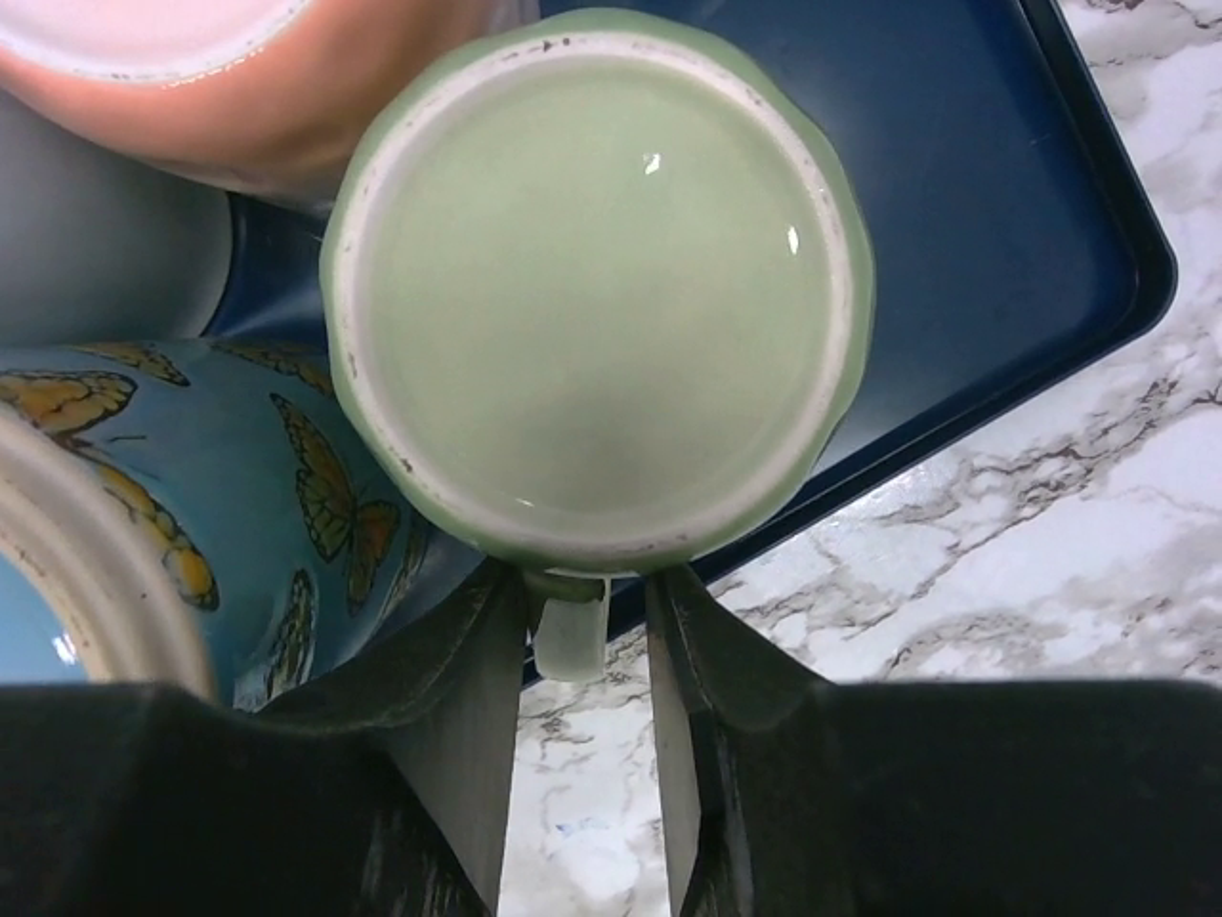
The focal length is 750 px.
Query: Teleop here, how wide is the mug at pixel (600, 262) so I can set the jaws? Give it in mm.
Result: 72 mm
Query: How far is the navy tray at pixel (1024, 256) from where the picture was taken? Give it in mm.
Result: 186 mm
